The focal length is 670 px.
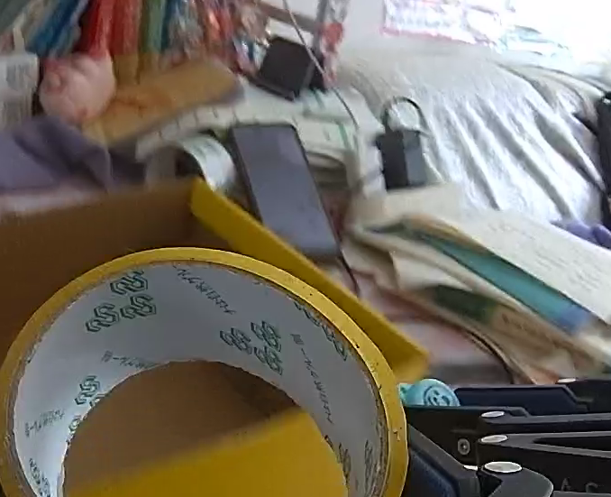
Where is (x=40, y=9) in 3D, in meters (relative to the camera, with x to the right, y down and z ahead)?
(-0.299, -0.281, 0.703)

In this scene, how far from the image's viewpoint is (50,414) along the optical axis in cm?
13.0

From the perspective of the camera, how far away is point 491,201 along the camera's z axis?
4.427ft

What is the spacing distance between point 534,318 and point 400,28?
1.049m

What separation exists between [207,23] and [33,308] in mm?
496

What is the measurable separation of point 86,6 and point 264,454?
0.650 m

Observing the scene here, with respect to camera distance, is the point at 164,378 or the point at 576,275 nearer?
the point at 164,378

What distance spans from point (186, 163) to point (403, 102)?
0.258 m

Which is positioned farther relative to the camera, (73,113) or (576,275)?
(73,113)

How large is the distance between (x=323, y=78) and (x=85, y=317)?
0.753m

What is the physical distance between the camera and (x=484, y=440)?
0.171 meters

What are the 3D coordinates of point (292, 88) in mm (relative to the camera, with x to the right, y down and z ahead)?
(-13, -195, 811)

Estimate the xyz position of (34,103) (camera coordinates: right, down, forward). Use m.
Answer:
(-0.299, -0.166, 0.700)

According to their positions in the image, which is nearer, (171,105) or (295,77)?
(171,105)

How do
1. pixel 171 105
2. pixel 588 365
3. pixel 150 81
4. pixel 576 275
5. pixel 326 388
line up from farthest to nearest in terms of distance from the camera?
pixel 150 81 > pixel 171 105 > pixel 576 275 > pixel 588 365 > pixel 326 388

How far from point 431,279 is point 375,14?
939 millimetres

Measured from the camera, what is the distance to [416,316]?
1.958ft

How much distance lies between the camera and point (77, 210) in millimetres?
405

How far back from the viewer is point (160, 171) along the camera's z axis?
0.656 m

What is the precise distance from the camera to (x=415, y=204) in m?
0.695

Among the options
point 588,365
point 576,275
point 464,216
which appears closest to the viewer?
point 588,365

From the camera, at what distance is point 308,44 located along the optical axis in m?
0.905

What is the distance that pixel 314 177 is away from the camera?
2.291ft
